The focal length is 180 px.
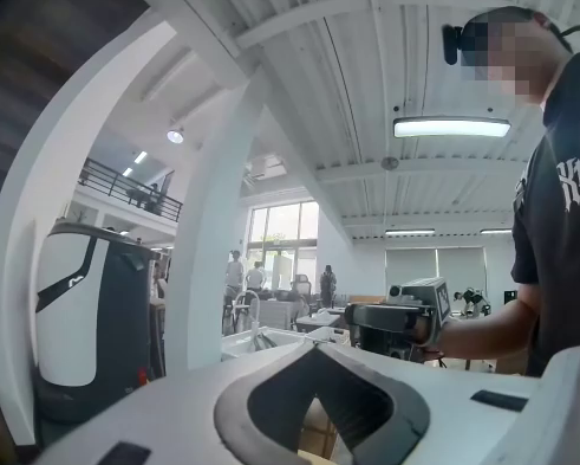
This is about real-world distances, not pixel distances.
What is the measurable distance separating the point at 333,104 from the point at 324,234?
4520 millimetres

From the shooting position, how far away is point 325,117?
1671 mm

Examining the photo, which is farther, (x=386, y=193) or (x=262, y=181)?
(x=262, y=181)

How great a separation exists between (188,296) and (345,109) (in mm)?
1949

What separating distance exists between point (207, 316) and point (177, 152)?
6433 mm

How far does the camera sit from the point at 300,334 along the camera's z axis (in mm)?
1248

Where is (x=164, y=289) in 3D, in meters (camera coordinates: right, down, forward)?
(-1.427, 0.596, 1.774)

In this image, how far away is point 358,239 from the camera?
5276 millimetres

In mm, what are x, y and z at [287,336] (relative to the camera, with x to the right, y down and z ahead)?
(-36, 800, 1241)

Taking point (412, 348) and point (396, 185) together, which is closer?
point (412, 348)

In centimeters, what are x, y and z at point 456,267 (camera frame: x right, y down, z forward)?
(492.7, 94.9, 386.7)

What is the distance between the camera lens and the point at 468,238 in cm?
380.1

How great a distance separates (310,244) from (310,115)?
4.234 metres

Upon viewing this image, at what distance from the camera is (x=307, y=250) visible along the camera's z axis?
18.267 feet

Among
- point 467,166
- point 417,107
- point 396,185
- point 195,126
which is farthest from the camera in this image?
point 195,126

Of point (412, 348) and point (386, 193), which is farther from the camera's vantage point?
point (386, 193)

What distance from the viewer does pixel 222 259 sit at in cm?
89.2

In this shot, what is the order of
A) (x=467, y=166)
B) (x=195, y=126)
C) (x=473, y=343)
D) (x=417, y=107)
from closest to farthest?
(x=473, y=343) → (x=417, y=107) → (x=467, y=166) → (x=195, y=126)

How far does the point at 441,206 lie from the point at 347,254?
9.891 ft

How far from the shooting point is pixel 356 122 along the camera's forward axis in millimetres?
1652

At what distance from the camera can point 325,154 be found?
2200mm

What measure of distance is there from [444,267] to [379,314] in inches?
235.67

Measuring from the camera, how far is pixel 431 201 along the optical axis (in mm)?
2745
